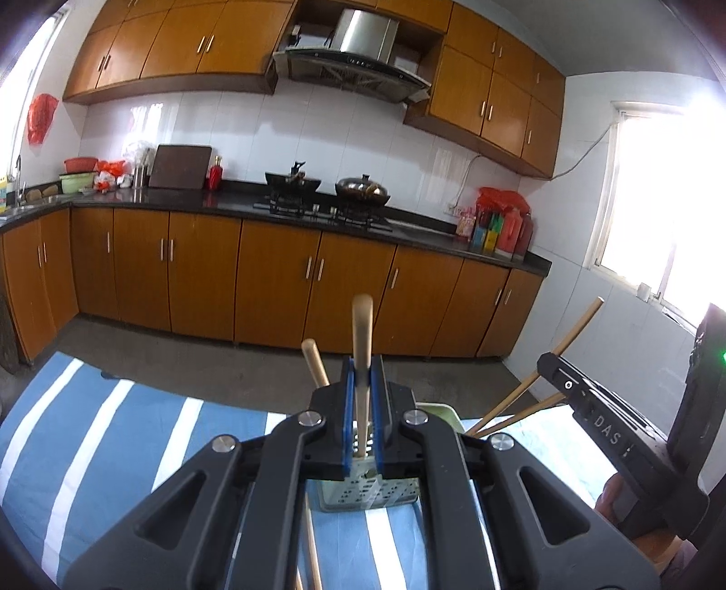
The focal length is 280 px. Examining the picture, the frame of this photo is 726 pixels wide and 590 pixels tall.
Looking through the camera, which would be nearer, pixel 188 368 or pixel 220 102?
pixel 188 368

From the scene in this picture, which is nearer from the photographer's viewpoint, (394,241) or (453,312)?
(394,241)

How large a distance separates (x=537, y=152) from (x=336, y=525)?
2.207 metres

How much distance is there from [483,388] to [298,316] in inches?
48.90

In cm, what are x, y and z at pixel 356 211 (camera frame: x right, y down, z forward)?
(-3.1, -47.1, 150.9)

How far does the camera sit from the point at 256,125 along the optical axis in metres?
1.438

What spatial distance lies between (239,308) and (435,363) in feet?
4.198

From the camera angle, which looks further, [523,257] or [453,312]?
[523,257]

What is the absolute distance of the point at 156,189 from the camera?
1297 mm

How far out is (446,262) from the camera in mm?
1467

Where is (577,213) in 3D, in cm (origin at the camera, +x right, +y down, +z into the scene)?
(145.4, -55.9, 141.0)

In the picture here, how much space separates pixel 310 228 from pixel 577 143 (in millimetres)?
1952

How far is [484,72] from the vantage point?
1208 millimetres

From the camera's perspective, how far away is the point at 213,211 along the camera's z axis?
3.617 feet

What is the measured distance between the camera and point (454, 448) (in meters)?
0.063

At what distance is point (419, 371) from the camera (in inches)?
65.92

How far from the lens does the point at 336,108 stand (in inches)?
59.07
